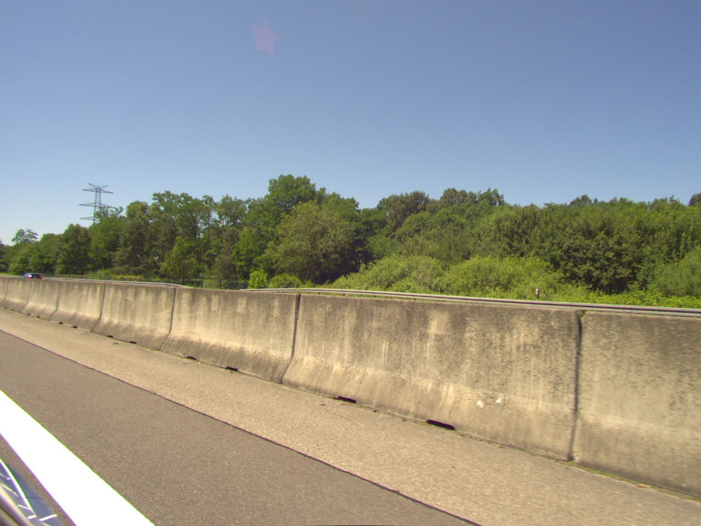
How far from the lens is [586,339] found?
344 cm

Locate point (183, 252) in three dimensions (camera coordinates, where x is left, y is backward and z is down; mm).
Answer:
(24083, -63913, -1547)

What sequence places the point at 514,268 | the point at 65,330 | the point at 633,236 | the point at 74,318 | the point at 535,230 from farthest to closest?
the point at 535,230, the point at 633,236, the point at 514,268, the point at 74,318, the point at 65,330

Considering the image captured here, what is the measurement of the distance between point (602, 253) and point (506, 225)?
1219cm

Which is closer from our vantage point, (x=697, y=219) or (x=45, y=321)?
(x=45, y=321)

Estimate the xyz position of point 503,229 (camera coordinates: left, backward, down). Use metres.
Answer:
(-14.83, -41.93, -3.19)

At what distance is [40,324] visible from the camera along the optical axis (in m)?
12.0

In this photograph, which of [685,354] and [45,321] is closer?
[685,354]

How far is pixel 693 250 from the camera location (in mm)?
27688

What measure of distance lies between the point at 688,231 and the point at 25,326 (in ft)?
131

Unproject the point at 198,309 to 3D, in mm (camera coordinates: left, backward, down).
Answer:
(2601, -7567, 769)

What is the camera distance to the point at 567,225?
3861cm

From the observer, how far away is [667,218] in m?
33.7

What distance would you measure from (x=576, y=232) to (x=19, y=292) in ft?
126

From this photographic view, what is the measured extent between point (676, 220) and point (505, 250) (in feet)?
43.4

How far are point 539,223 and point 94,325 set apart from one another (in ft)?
126

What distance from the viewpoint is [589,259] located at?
36160 millimetres

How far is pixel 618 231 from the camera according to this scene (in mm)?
35912

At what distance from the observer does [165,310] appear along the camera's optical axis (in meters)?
8.33

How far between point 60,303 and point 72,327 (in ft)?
6.24

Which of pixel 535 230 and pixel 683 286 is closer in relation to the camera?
pixel 683 286

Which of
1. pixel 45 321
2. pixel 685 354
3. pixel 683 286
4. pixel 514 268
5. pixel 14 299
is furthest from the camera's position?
pixel 514 268

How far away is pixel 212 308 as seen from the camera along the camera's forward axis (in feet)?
23.8
